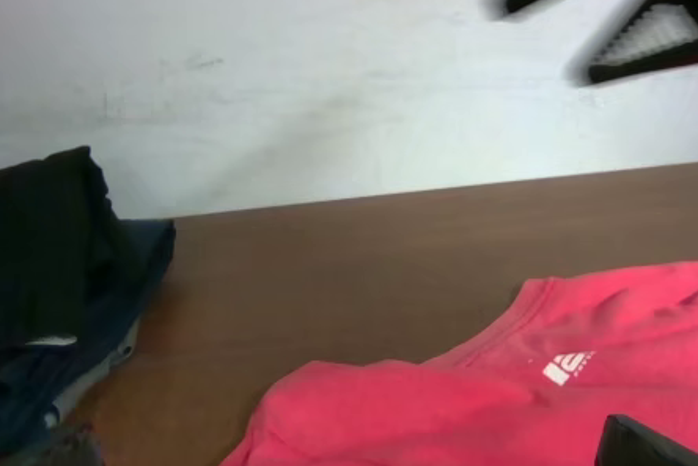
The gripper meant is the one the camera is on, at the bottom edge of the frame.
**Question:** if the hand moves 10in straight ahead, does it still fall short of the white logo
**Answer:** no

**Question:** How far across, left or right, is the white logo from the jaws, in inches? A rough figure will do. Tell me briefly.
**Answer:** Estimate: 6in right.

